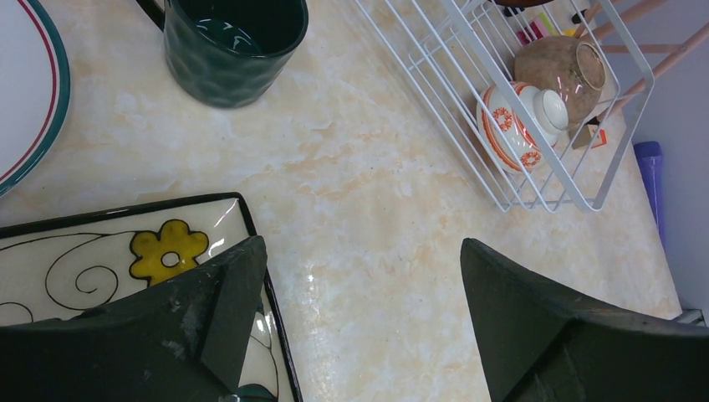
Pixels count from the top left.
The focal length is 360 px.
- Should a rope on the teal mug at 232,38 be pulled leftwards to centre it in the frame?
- No
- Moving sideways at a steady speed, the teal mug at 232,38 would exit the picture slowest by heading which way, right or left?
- Right
